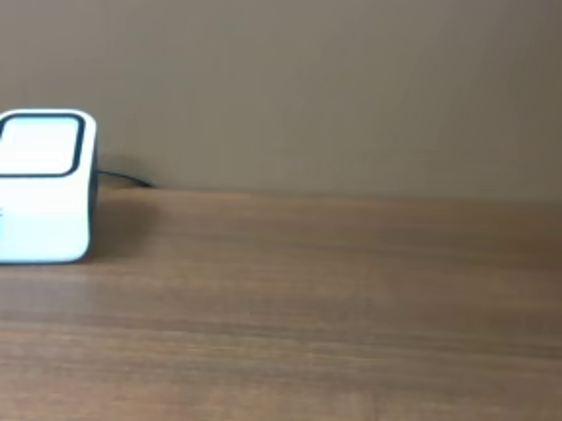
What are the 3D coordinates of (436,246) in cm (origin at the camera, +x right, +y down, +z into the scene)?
(13.2, 3.1, 54.9)

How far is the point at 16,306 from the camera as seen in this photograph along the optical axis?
1.405 ft

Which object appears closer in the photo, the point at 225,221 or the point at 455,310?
the point at 455,310

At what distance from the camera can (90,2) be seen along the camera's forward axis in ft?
1.829

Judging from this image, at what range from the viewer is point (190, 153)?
0.621 m

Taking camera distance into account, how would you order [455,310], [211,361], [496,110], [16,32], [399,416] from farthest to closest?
[496,110]
[16,32]
[455,310]
[211,361]
[399,416]

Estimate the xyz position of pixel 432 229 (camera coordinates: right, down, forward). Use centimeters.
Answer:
(13.6, 1.7, 58.1)

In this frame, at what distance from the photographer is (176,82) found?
0.591m

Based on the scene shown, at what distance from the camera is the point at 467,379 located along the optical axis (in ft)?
1.278

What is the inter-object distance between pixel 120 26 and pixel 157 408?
360 mm

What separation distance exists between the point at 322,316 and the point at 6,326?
0.214 metres

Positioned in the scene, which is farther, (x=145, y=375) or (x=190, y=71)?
(x=190, y=71)

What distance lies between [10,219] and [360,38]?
13.22 inches

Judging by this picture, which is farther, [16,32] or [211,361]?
[16,32]

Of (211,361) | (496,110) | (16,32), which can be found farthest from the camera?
(496,110)

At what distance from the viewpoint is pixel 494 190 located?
0.645 meters

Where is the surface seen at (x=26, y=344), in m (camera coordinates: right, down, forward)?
(-0.163, 0.086, 0.393)

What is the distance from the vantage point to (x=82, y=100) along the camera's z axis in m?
0.595

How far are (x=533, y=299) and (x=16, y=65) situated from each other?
0.488 m

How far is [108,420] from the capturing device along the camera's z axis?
1.103ft

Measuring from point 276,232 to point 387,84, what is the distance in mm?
174

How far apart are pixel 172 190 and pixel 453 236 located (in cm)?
27.0

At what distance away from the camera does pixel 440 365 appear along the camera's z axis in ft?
1.311
